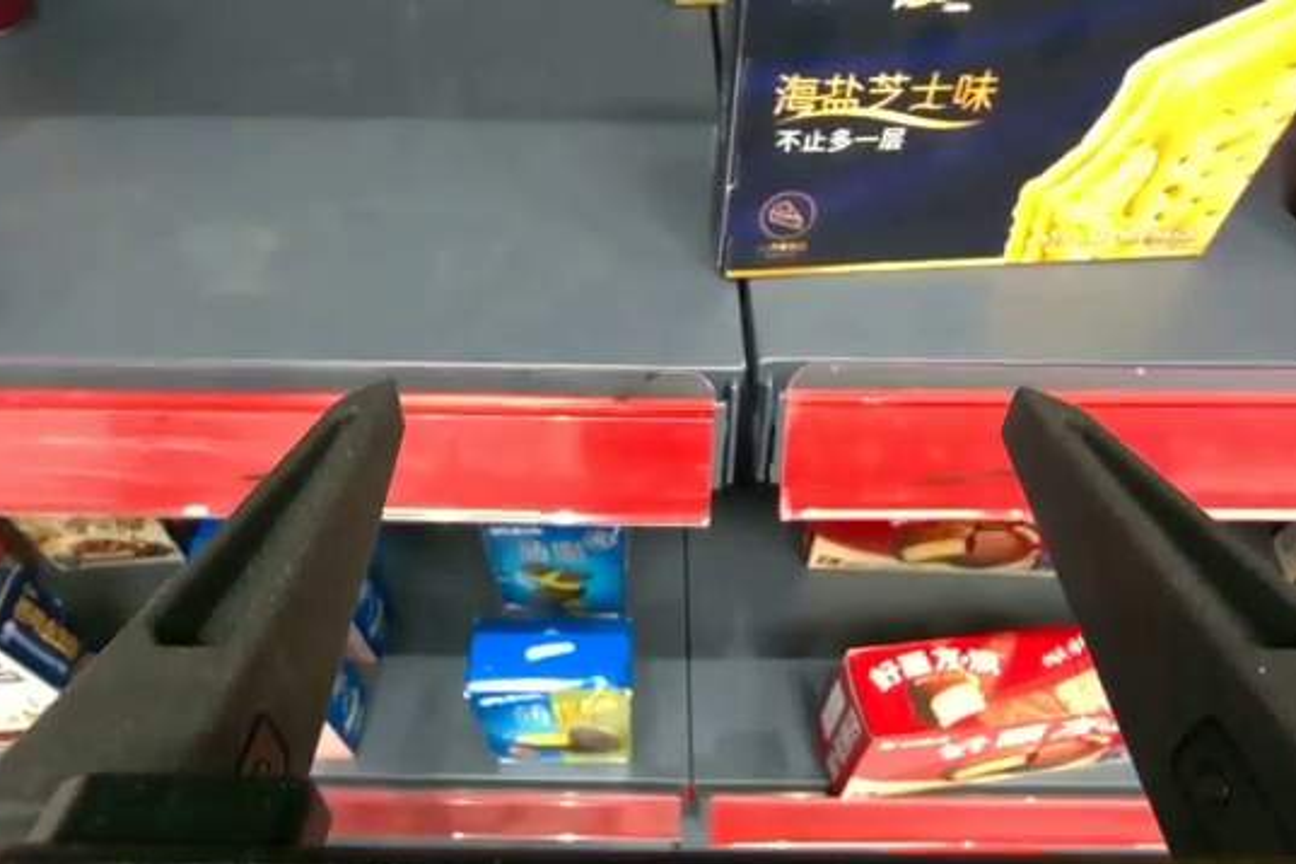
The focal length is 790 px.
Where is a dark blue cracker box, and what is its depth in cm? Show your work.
Position in the image: (551, 667)
Endpoints: (466, 690), (631, 690)
Span in pixels = 631 - 466 = 165 px
Real span ≈ 9.5 cm
Distance = focal length * real span / span in pixels = 790 * 9.5 / 165 = 45.5 cm
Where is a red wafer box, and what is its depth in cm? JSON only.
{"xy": [959, 710], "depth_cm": 45.7}
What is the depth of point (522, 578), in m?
0.575
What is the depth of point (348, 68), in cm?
34.7
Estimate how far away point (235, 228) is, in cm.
27.3
